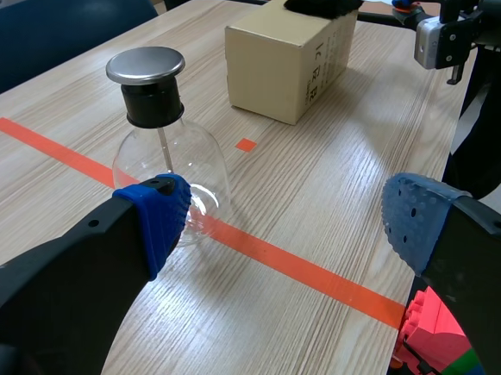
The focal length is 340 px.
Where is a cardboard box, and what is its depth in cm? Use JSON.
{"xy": [286, 55], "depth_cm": 35.7}
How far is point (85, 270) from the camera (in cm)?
7.7
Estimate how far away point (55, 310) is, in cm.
6.9
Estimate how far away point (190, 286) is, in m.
0.271
